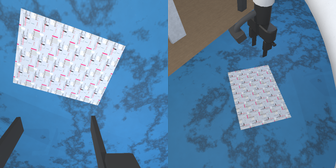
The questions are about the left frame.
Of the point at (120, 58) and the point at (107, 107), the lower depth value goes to the point at (120, 58).
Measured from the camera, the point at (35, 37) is 27 centimeters away.
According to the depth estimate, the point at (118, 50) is 31 centimeters from the camera.
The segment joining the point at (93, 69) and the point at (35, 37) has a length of 19 centimeters.
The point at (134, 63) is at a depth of 33 centimeters.
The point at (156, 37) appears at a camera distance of 31 centimeters.
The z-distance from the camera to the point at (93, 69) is 32 centimeters.
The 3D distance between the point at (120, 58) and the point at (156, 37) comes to 11 centimeters.
